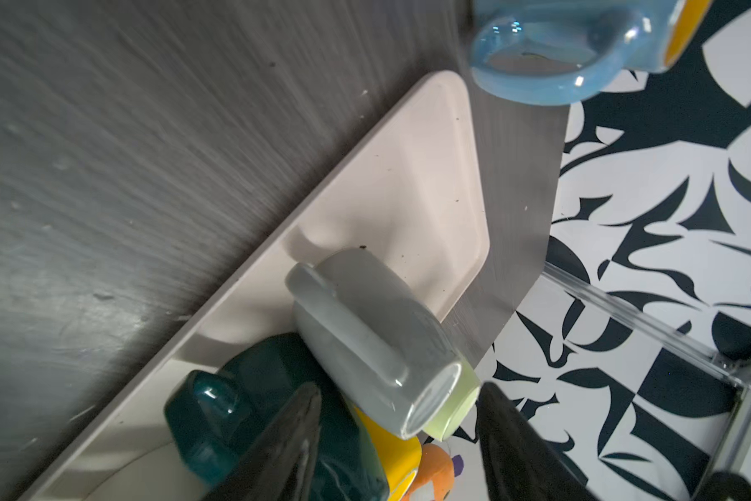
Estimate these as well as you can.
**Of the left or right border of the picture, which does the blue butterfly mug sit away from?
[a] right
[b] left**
[b]

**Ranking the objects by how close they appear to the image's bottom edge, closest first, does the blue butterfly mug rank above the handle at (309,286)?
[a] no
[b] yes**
[a]

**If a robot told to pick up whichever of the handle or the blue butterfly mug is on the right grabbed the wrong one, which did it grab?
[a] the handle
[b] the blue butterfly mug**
[a]

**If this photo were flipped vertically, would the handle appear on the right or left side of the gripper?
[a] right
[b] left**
[b]

